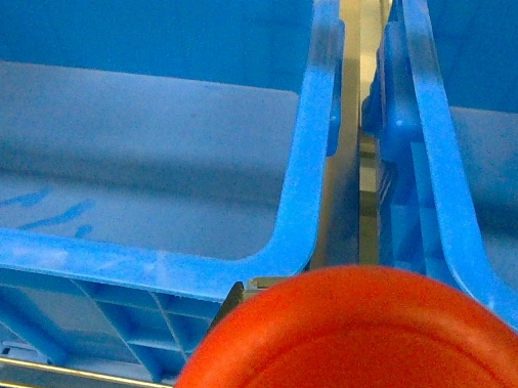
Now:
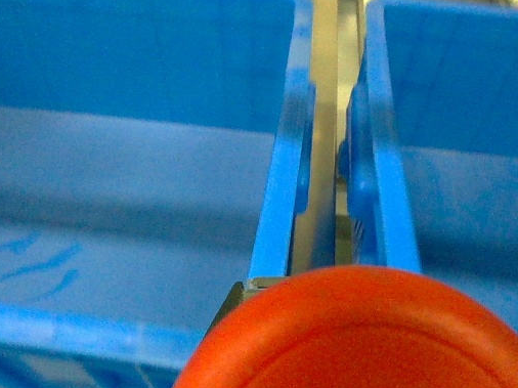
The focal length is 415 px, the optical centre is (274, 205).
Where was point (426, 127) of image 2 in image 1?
[456, 83]
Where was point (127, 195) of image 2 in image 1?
[141, 150]
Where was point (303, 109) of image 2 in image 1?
[333, 41]
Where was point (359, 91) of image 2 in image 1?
[393, 28]
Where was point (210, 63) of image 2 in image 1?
[228, 11]
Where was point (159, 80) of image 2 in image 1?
[173, 30]
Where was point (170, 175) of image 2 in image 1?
[185, 131]
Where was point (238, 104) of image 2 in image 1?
[256, 57]
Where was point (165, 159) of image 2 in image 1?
[180, 115]
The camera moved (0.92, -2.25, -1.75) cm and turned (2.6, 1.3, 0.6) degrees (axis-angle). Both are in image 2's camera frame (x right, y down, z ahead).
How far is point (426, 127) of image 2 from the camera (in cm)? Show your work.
In image 1: (456, 83)
Lens distortion: small
Without the rotation = (456, 83) rotated by (-2.6, -1.3, -0.6) degrees = (442, 102)
Parallax in y = 102 - 127 = -25 px
Pixels from centre = 102 - 205 = -103 px
Depth = (focal length × move down - pixels from centre × move ahead) / parallax = (415 × (-2.25) - (-103) × (-1.75)) / (-25) = (-933.75 - 180.25) / (-25) = -1114 / (-25) = 44.6 cm
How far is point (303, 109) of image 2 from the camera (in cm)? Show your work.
In image 1: (333, 41)
Lens distortion: small
Without the rotation = (333, 41) rotated by (-2.6, -1.3, -0.6) degrees = (321, 62)
Parallax in y = 62 - 109 = -47 px
Pixels from centre = 62 - 205 = -143 px
Depth = (focal length × move down - pixels from centre × move ahead) / parallax = (415 × (-2.25) - (-143) × (-1.75)) / (-47) = (-933.75 - 250.25) / (-47) = -1184 / (-47) = 25.2 cm
